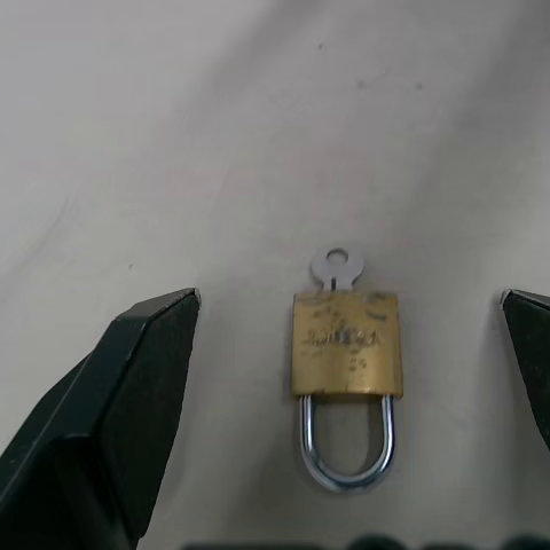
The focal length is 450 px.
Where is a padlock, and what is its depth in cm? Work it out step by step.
Position in the image: (346, 340)
Edge pixels: (339, 246), (353, 491)
Apparent span = √((353 - 339)² + (491 - 246)²) = 245 px
Real span ≈ 5.5 cm
Depth = focal length · real span / apparent span = 450 · 5.5 / 245 = 10.1 cm
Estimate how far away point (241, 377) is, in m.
0.098
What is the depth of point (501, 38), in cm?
14.4
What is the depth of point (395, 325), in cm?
9.6
